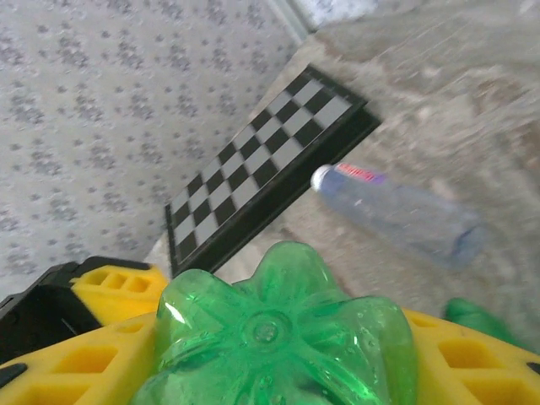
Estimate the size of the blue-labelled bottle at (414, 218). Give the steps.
Real size ~ 18.2 cm
Edge pixels: (314, 173), (481, 248)
Apparent size = sqrt((481 - 314)**2 + (248 - 173)**2) = 183 px
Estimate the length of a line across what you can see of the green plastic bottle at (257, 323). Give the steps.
Real size ~ 5.6 cm
Edge pixels: (156, 323), (407, 323)
Apparent size = 407 - 156 = 251 px
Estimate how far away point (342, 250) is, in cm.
36.1
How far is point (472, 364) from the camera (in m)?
0.07
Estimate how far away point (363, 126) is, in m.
0.42
